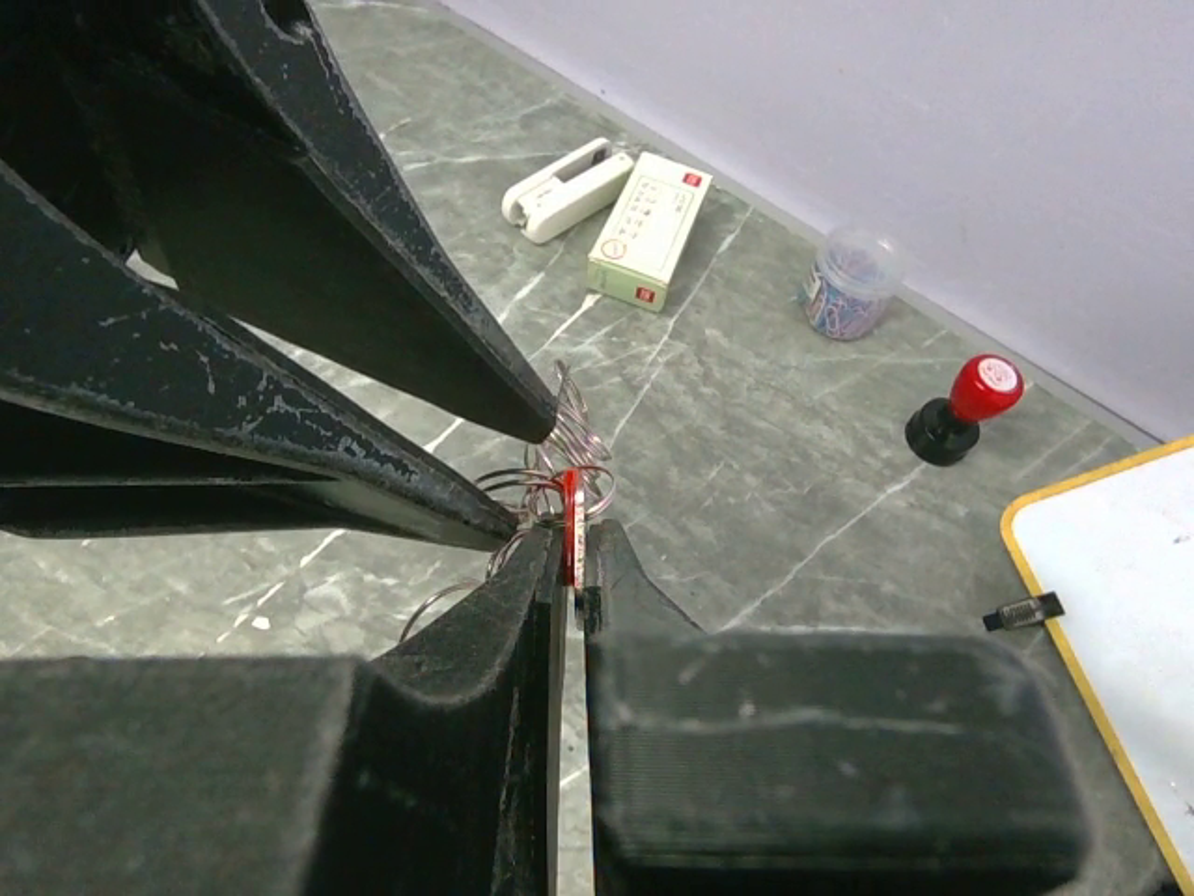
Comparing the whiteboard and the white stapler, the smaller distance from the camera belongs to the whiteboard.
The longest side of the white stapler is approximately 10.1 centimetres.
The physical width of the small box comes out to 5.2 centimetres.
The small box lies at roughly 49.4 centimetres from the camera.
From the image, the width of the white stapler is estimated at 4.4 centimetres.
